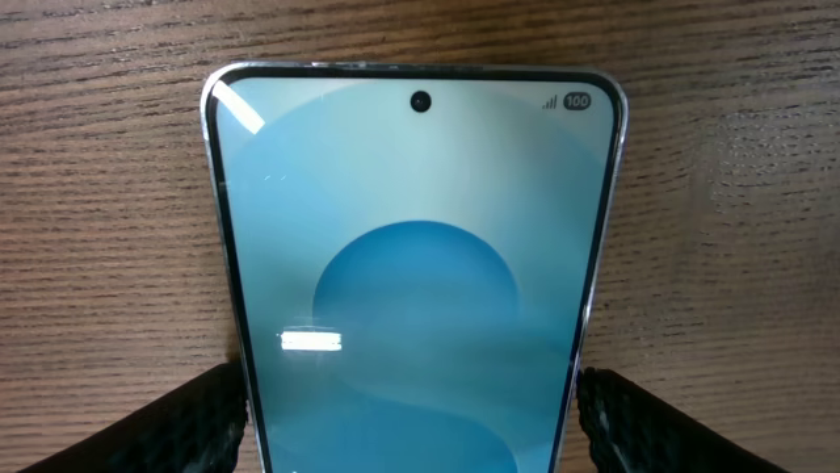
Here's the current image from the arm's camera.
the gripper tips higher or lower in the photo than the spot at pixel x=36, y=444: higher
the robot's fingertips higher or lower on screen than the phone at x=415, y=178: lower
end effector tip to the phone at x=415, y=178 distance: 0.048 m
